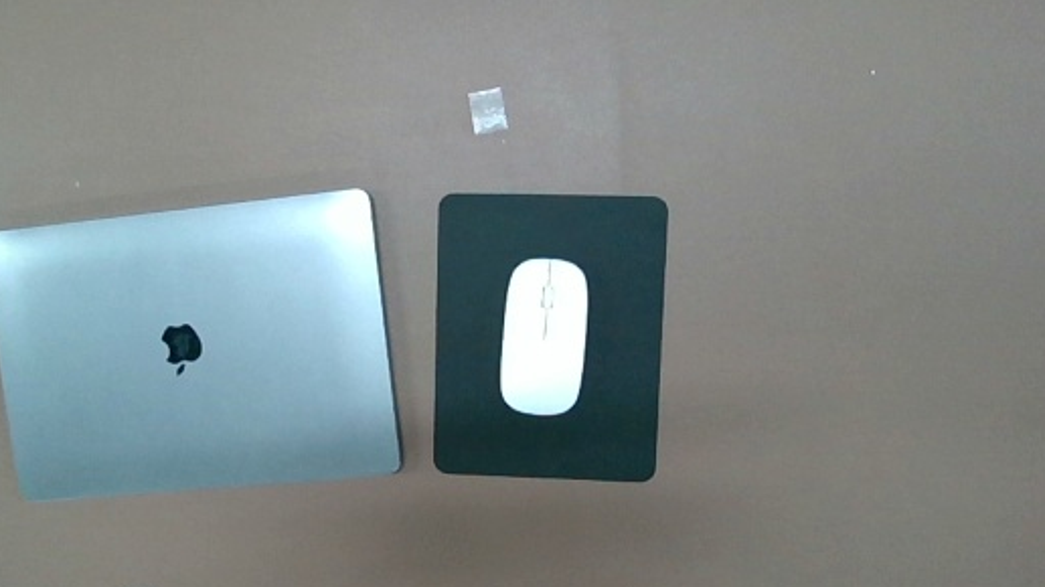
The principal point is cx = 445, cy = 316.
Could you estimate the x, y, z coordinates of the silver laptop relative to the camera? I'd like them in cm, and the axes are x forward, y left, z up.
(58.1, 19.3, -2.4)
What is the 3D position of the white oval mouse relative to the camera, given as x, y, z in cm with axes x forward, y left, z up?
(56.5, -7.2, -0.2)
